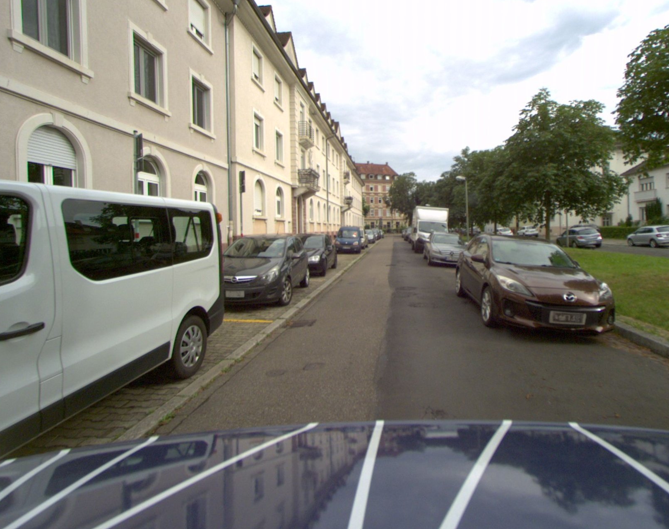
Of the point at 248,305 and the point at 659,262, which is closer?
the point at 248,305

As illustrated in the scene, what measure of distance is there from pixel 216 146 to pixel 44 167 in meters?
6.85

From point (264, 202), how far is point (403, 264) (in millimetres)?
7747

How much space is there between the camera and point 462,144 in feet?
118

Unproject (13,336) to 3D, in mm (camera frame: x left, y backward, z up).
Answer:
(1867, -2541, -409)

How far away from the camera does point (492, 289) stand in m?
5.19

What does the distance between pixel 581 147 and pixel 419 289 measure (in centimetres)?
1252

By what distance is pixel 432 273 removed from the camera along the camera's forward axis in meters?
10.8

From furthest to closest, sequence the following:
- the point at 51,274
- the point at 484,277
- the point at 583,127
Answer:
1. the point at 583,127
2. the point at 484,277
3. the point at 51,274

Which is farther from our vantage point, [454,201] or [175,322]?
[454,201]

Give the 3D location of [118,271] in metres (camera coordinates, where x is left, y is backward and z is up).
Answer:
(1.70, -3.30, -0.03)

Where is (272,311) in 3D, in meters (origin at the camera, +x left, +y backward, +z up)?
(1.23, -8.32, -0.96)

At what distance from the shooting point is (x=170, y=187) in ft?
37.3

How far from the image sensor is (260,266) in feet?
26.7

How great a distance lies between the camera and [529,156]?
1722 centimetres

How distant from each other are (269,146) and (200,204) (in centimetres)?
645

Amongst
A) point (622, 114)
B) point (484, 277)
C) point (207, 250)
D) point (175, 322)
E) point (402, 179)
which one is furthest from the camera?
point (402, 179)

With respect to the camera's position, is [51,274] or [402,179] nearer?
[51,274]

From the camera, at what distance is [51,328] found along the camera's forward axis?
277 cm

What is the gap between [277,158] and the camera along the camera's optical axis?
824 inches

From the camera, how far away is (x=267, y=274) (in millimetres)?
7795

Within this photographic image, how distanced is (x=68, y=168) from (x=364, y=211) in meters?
70.7

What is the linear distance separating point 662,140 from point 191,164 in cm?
1371
